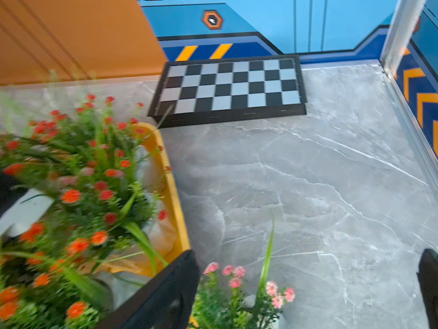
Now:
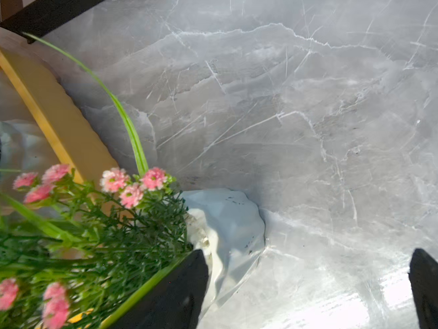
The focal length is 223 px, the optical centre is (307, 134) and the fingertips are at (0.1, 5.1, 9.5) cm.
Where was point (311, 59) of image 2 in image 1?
[348, 219]
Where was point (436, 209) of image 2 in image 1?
out of view
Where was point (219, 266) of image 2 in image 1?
out of view
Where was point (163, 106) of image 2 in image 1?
[237, 212]
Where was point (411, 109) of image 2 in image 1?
[410, 283]
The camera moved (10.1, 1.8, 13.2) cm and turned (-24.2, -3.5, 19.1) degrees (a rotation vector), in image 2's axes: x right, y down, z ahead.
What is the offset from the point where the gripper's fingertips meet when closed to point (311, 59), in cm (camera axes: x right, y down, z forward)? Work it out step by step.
Match in image 1: (348, 219)
Lens distortion: small
Corrected for the turn = (348, 219) rotated by (24.2, 3.5, -19.1) degrees = (369, 104)
Disparity in x = 369 - 311 = 58 px
Pixels from centre = 369 - 307 = 62 px
Depth = (focal length * move right - pixels from centre * move ahead) / disparity = (223 * 10.1 - 62 * 13.2) / 58 = (2252.3 - 818.4) / 58 = 1433.9 / 58 = 24.7 cm
Right of the camera ≈ 0.4 cm
Down from the camera ≈ -7.7 cm
From the fingertips = (right, down, depth) - fingertips = (0.4, -7.7, 24.7) - (0.1, 5.1, 9.5) = (0.3, -12.8, 15.2) cm
Would closing now pinch that exact spot? no
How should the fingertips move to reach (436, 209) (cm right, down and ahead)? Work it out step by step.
Match in image 1: out of view, so can't triangulate
Estimated depth ≈ 20.6 cm
Right of the camera ≈ 11.9 cm
Down from the camera ≈ 6.5 cm
From the fingertips = (right, down, depth) - fingertips = (11.9, 6.5, 20.6) - (0.1, 5.1, 9.5) = (11.8, 1.4, 11.1) cm
Would closing now pinch that exact spot? no
